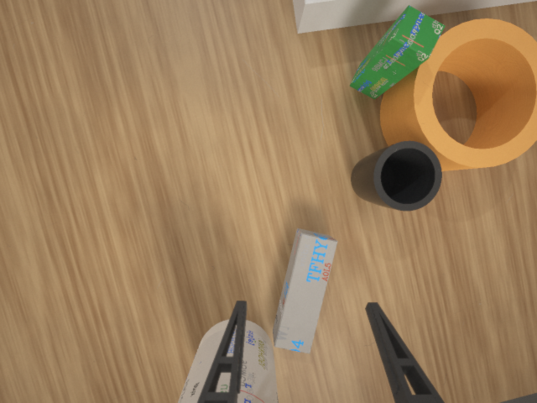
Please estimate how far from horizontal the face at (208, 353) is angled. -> Approximately 90 degrees
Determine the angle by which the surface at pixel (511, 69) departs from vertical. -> Approximately 0 degrees
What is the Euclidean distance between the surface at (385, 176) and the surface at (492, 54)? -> Approximately 0.114 m
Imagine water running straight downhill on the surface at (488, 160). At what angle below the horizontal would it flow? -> Approximately 0 degrees
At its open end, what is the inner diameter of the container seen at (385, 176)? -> Approximately 0.039 m
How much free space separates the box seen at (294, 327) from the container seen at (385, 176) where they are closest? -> Approximately 0.041 m
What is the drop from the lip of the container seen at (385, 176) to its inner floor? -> Approximately 0.047 m
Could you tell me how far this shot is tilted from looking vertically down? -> Approximately 4 degrees
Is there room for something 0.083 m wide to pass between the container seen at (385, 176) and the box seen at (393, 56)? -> No
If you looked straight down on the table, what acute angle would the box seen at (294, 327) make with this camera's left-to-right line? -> Approximately 77 degrees
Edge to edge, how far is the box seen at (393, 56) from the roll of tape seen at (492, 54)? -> Approximately 0.005 m
